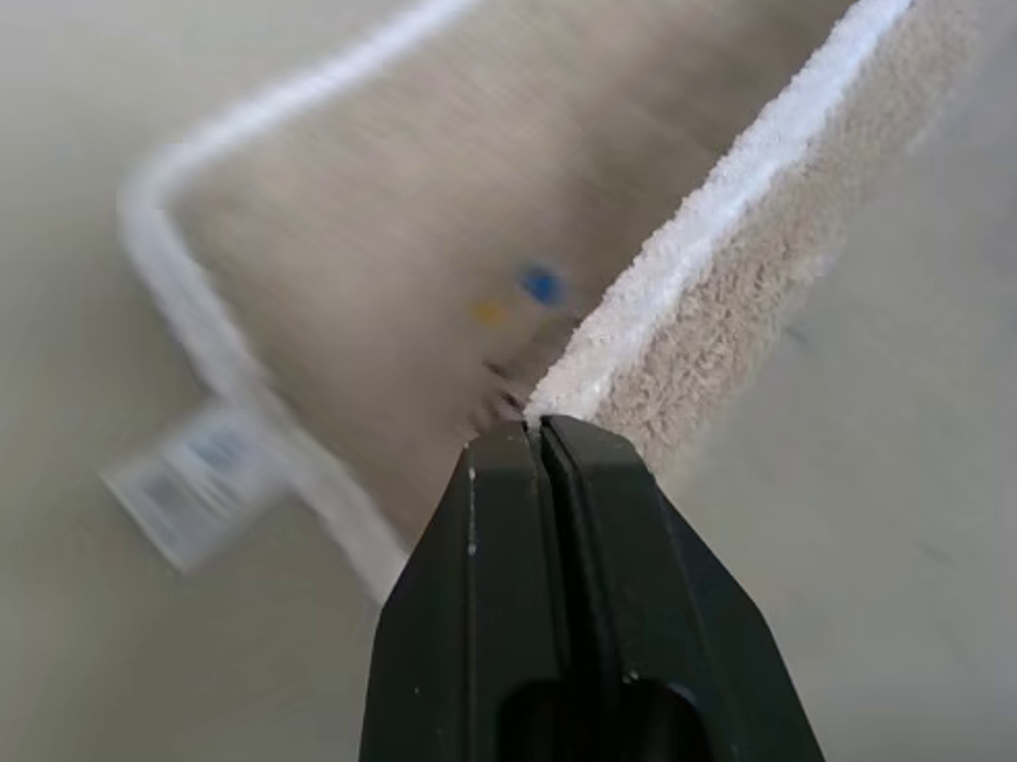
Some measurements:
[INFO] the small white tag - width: 3.2 cm
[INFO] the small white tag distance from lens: 17.7 cm
